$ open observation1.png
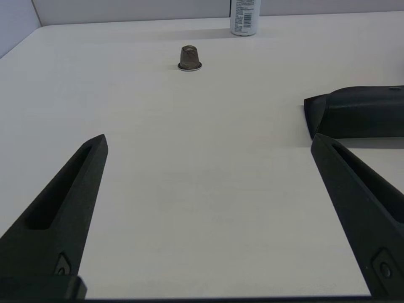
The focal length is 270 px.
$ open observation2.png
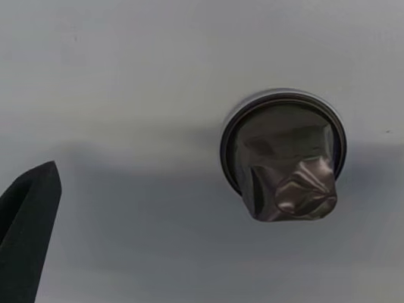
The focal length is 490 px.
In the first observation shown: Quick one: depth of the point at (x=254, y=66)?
40.3 cm from the camera.
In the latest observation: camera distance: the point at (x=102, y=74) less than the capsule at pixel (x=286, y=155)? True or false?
false
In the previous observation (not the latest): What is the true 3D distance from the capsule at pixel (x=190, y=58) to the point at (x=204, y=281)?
Best guess: 30.6 cm.
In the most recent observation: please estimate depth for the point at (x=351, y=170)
14.3 cm, roughly.
